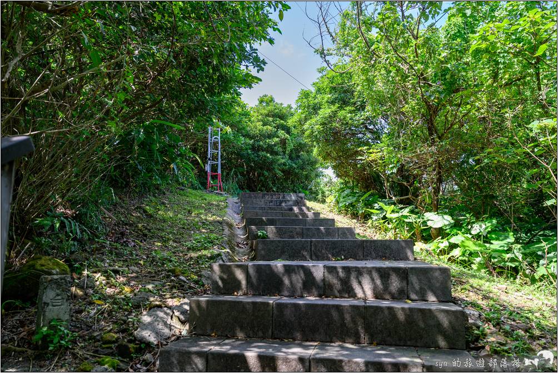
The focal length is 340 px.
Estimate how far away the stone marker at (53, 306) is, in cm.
216.6
